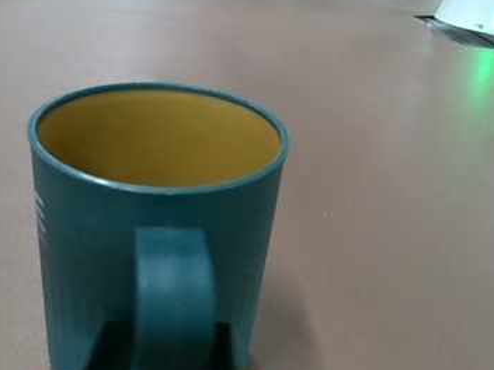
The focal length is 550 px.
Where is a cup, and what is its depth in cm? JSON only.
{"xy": [156, 175], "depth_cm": 21.0}
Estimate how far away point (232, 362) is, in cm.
13.5
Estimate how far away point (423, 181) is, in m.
0.363
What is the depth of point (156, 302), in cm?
12.5
